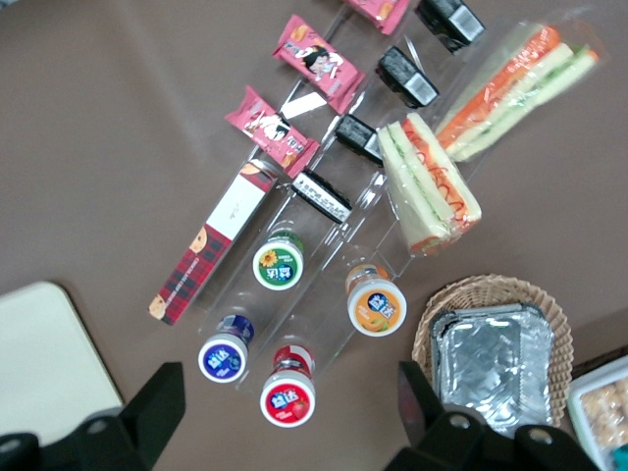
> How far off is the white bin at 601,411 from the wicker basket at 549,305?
Around 21.4 centimeters
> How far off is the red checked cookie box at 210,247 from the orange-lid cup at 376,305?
Around 22.9 centimeters
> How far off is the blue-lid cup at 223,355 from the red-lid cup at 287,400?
Around 9.8 centimeters
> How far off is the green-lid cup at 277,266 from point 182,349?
Around 30.9 centimeters
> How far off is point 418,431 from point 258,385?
Around 56.3 centimeters
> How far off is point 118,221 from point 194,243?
Around 19.0 centimeters
